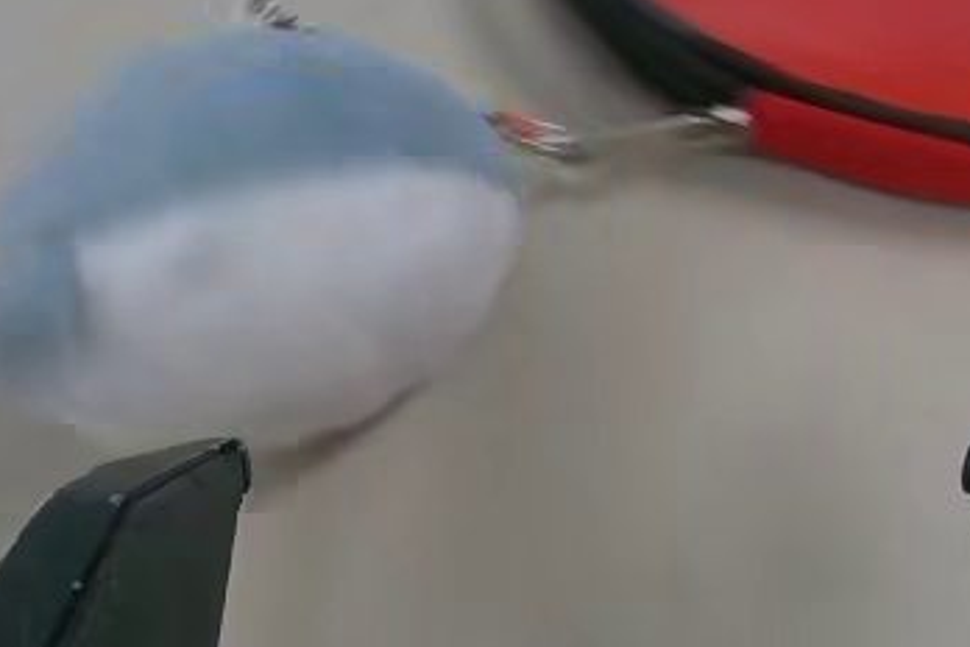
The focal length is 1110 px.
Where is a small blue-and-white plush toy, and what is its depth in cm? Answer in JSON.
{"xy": [243, 241], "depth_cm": 14.7}
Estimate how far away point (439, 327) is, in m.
0.17
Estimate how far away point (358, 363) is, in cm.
16.5
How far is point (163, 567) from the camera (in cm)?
8.0
